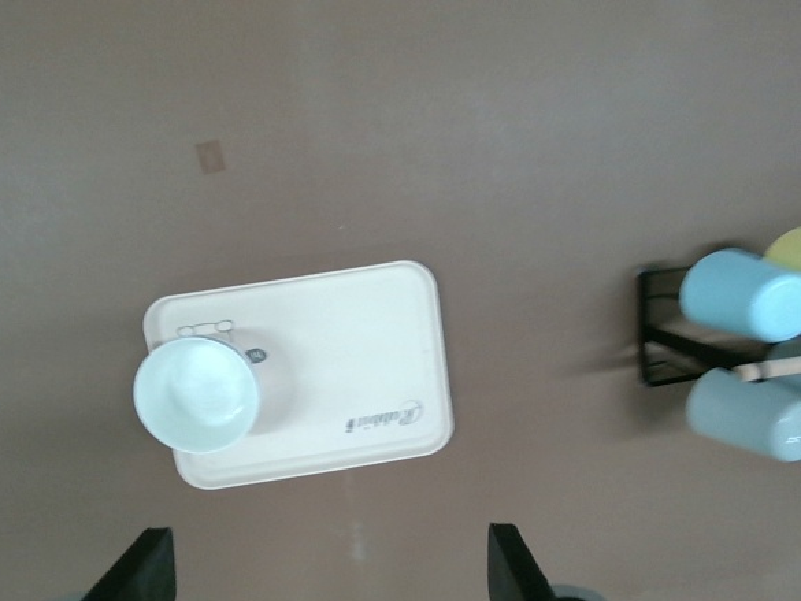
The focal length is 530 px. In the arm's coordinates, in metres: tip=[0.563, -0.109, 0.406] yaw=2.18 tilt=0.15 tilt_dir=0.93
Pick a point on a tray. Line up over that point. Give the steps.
Tray: at (363, 344)
Where the gripper would land: (337, 304)
Error right in the picture ~ 0.025 m
Error up in the picture ~ -0.044 m
Picture right, in the arm's axes = (cos(yaw), sin(yaw)) = (cos(2.18), sin(2.18)) = (-0.572, 0.820)
Picture up, in the arm's axes = (-sin(yaw), cos(yaw)) = (-0.820, -0.572)
Move = error right * picture right + error up * picture up = 0.025 * (-0.572, 0.820) + (-0.044) * (-0.820, -0.572) = (0.022, 0.046) m
Goal = tip + move = (0.563, -0.109) + (0.022, 0.046) = (0.585, -0.063) m
Distance to move = sqrt(0.022**2 + 0.046**2) = 0.051 m
Lined up to begin with (within 0.02 m)? 0.051 >= 0.02, so no
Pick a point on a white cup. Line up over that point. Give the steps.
White cup: at (195, 394)
Where the gripper would land: (337, 304)
Error right in the picture ~ -0.153 m
Error up in the picture ~ -0.088 m
Picture right, in the arm's axes = (cos(yaw), sin(yaw)) = (cos(2.18), sin(2.18)) = (-0.572, 0.820)
Picture up, in the arm's axes = (-sin(yaw), cos(yaw)) = (-0.820, -0.572)
Move = error right * picture right + error up * picture up = -0.153 * (-0.572, 0.820) + (-0.088) * (-0.820, -0.572) = (0.160, -0.075) m
Goal = tip + move = (0.563, -0.109) + (0.160, -0.075) = (0.723, -0.184) m
Distance to move = sqrt(0.160**2 + (-0.075)**2) = 0.177 m
Lined up to begin with (within 0.02 m)? 0.177 >= 0.02, so no
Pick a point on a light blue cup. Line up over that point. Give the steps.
Light blue cup: at (741, 290)
Where the gripper would land: (337, 304)
Error right in the picture ~ 0.344 m
Error up in the picture ~ 0.023 m
Picture right, in the arm's axes = (cos(yaw), sin(yaw)) = (cos(2.18), sin(2.18)) = (-0.572, 0.820)
Picture up, in the arm's axes = (-sin(yaw), cos(yaw)) = (-0.820, -0.572)
Move = error right * picture right + error up * picture up = 0.344 * (-0.572, 0.820) + 0.023 * (-0.820, -0.572) = (-0.216, 0.269) m
Goal = tip + move = (0.563, -0.109) + (-0.216, 0.269) = (0.347, 0.160) m
Distance to move = sqrt((-0.216)**2 + 0.269**2) = 0.345 m
Lined up to begin with (within 0.02 m)? 0.345 >= 0.02, so no
